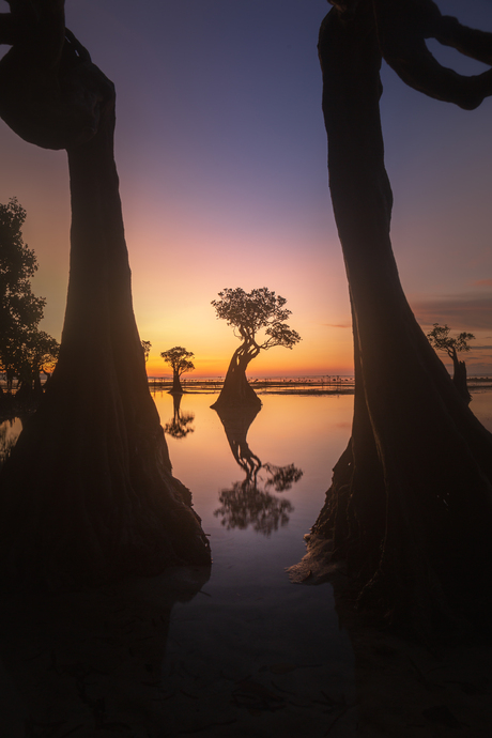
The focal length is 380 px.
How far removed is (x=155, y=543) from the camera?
16.3ft

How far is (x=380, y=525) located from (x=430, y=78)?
4701mm

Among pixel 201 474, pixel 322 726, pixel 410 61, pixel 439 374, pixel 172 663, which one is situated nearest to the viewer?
pixel 322 726

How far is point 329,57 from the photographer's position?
5.43 meters

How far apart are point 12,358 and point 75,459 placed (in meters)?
15.8

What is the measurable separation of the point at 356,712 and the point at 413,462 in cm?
229

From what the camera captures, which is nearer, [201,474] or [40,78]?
[40,78]

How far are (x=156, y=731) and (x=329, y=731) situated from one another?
3.60 ft

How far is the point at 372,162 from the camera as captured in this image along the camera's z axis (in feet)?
16.7

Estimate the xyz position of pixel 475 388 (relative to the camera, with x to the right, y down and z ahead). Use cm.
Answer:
(4278, 369, 7106)

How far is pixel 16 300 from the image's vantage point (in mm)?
18422

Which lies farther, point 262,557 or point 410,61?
point 262,557

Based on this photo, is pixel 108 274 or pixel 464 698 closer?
pixel 464 698

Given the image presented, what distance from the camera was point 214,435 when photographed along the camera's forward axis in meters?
16.9

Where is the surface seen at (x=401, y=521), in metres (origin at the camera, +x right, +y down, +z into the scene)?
(1.59, 1.55, 3.88)

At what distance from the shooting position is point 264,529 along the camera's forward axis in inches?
257

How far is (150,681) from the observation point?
2854mm

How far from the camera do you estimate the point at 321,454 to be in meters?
12.8

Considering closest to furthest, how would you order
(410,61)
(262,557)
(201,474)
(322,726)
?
1. (322,726)
2. (410,61)
3. (262,557)
4. (201,474)

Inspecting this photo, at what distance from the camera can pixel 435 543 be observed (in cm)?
391

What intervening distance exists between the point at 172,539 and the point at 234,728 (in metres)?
2.94

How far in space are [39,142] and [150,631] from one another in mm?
5535

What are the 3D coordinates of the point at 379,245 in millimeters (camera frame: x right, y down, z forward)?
(1662, -1542, 4758)
